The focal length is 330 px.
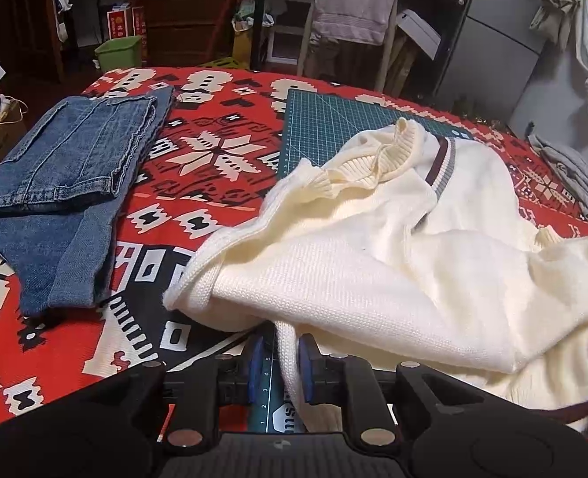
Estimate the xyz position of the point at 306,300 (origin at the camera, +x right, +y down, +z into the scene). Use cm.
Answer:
(0.6, 2.9, 15.4)

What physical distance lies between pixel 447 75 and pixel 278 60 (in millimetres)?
954

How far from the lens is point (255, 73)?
475 mm

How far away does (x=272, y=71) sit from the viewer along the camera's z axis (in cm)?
163.7

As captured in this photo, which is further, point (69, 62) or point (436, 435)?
point (69, 62)

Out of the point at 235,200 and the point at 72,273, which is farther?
the point at 235,200

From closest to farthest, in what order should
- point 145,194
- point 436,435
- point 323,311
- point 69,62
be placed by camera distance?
point 436,435, point 323,311, point 145,194, point 69,62

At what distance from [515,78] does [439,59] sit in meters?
0.452

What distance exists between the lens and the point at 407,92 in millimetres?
1649

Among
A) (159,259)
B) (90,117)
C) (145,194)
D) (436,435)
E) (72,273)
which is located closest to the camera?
(436,435)

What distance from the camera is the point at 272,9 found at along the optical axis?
1437 mm

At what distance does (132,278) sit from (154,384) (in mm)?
155

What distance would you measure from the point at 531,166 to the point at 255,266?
537 millimetres

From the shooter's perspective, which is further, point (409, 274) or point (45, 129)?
point (45, 129)

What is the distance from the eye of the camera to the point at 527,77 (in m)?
1.288

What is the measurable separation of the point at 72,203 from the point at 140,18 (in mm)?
1826

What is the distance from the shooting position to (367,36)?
1014 mm

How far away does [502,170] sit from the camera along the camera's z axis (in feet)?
1.047

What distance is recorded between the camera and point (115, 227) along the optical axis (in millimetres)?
227

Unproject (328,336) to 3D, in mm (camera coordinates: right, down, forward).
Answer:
(18, 49, 158)

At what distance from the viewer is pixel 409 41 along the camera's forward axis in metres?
1.365

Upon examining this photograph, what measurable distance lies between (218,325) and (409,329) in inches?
3.88

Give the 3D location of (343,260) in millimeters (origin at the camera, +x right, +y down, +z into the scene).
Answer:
(28, 12, 180)
